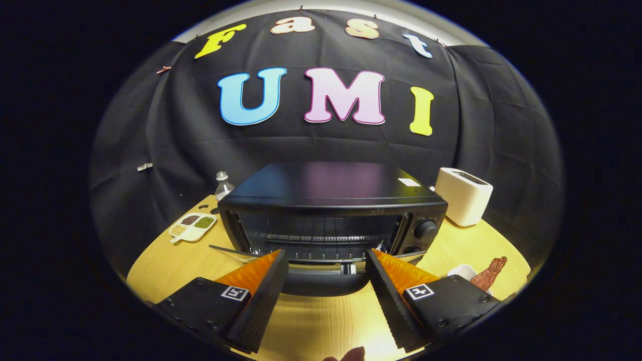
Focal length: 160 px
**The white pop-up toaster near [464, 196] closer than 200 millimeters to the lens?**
no

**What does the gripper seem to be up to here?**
Working at a toaster oven

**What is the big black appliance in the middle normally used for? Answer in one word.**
Cooking

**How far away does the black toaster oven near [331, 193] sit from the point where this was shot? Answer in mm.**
221 millimeters

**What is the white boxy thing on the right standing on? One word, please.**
Table

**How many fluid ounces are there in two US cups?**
Two US cups hold 16 fluid ounces.

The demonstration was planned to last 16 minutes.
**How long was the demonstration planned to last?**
16 minutes

